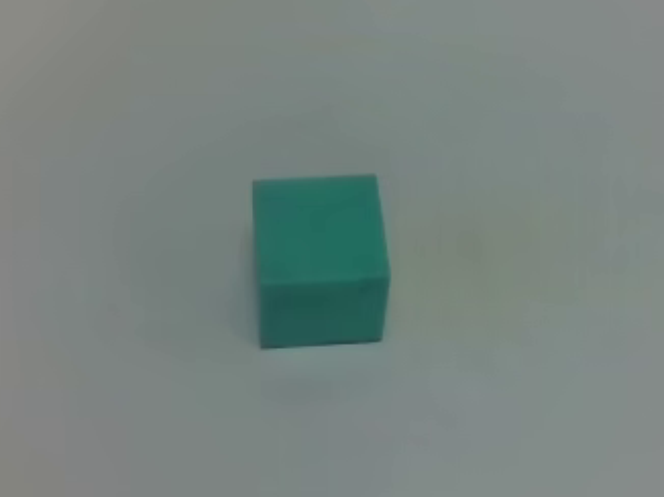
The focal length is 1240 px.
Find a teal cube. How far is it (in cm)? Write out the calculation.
Location: (318, 261)
Endpoints: (317, 179), (326, 345)
Apparent span = sqrt((326 - 317)**2 + (345 - 179)**2) = 166 px
Physical span ~ 5.3 cm
Depth = focal length * physical span / apparent span = 1240 * 5.3 / 166 = 39.6 cm
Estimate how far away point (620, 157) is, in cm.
44.4
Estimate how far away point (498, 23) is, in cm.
47.9
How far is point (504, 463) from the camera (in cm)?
37.3
